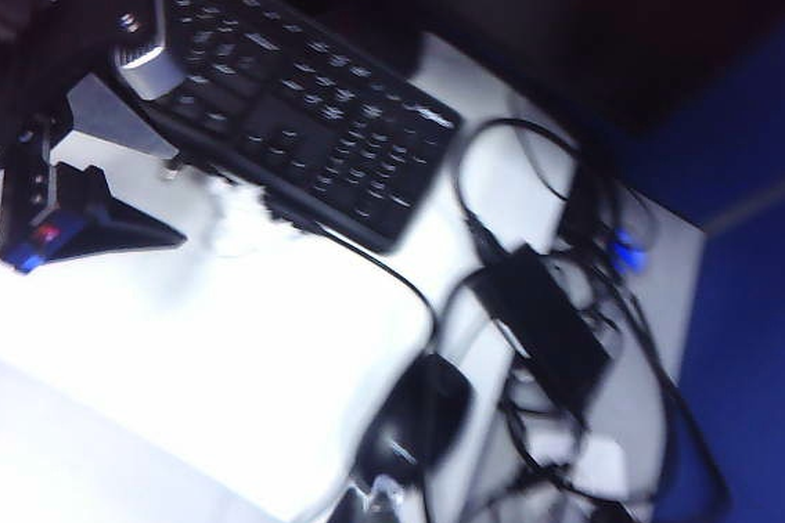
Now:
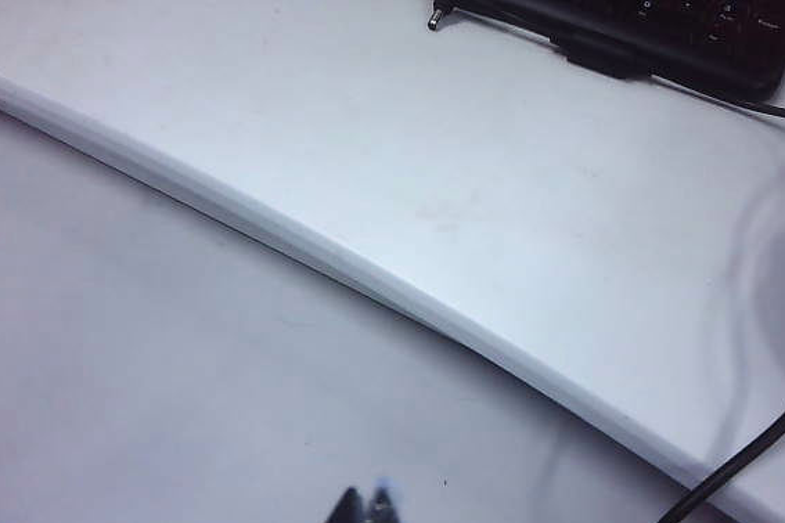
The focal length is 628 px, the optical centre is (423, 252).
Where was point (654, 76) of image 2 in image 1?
[324, 228]
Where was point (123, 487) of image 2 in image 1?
out of view
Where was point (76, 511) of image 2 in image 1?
out of view
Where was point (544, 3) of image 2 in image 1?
[253, 169]
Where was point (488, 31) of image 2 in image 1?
[211, 182]
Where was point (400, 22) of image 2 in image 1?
[141, 172]
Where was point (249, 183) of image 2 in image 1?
[23, 348]
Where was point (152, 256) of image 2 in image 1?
out of view
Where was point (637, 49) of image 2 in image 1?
[313, 215]
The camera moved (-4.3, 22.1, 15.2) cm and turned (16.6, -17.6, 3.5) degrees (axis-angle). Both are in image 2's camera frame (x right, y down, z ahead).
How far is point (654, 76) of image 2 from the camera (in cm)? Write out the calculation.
In image 1: (324, 228)
Lens distortion: small
Corrected for the turn = (324, 228) rotated by (-16.6, 17.6, -3.5) degrees = (524, 415)
Shift in y = 415 - 76 = 339 px
Pixels from centre = 415 - 252 = 163 px
Depth = (focal length · move down - pixels from centre · move ahead) / shift = (628 · 22.1 - 163 · 15.2) / 339 = (13878.8 - 2477.6) / 339 = 11401.2 / 339 = 33.6 cm
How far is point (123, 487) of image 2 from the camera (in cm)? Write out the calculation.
In image 1: out of view, so can't triangulate
Depth ≈ 23.0 cm
